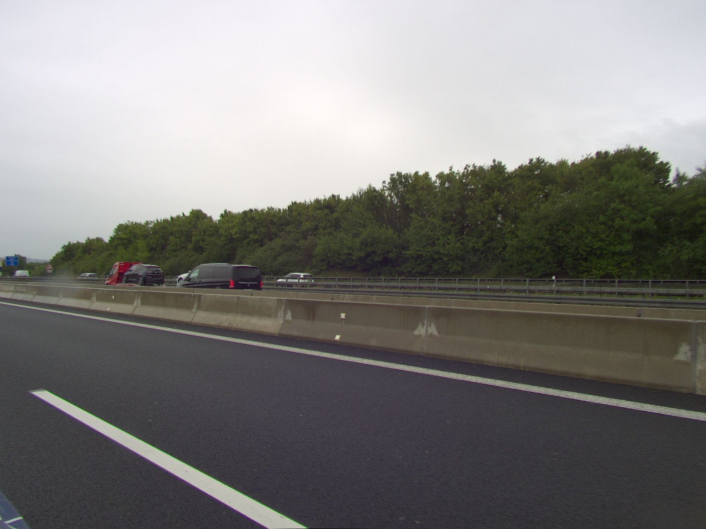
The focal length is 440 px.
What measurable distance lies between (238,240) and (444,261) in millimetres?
41136

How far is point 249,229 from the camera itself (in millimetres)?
71912

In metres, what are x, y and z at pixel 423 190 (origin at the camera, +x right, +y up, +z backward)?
(8.45, 8.74, -53.90)

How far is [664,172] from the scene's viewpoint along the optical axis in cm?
4090

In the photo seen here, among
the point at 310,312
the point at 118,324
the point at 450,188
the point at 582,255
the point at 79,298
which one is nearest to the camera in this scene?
the point at 310,312

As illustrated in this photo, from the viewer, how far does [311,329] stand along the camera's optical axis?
9.00 metres

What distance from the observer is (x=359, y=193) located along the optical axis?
62722mm

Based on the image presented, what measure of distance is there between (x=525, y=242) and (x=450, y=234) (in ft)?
31.1

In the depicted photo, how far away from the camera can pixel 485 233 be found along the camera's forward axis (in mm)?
46312

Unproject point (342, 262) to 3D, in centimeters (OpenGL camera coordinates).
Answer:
(-133, 32, -5533)

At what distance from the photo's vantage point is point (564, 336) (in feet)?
20.5

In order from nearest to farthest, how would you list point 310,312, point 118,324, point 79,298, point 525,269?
point 310,312 < point 118,324 < point 79,298 < point 525,269

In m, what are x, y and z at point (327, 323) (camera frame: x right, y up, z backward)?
(-0.52, -1.15, -8.81)

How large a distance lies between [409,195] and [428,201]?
3.24 m

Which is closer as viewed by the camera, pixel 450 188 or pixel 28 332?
pixel 28 332

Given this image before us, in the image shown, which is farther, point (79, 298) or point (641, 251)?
point (641, 251)

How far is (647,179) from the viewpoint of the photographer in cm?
3645

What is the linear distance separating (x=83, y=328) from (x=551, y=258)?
3797 cm

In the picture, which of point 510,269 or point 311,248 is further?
point 311,248

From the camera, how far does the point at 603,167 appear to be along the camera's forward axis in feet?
141

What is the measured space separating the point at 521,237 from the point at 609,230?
686cm

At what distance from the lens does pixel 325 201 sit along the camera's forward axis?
68.6 meters

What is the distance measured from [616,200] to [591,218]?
5.20 m
